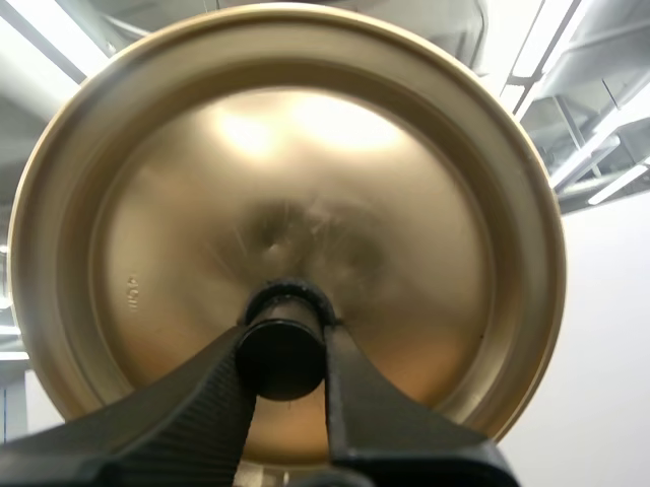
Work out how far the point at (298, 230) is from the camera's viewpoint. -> Approx. 13.6 cm.
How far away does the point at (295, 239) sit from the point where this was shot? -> Approx. 13.7 cm.
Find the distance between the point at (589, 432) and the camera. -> Approx. 43.8 cm.
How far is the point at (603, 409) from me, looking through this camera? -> Approx. 44.1 cm.
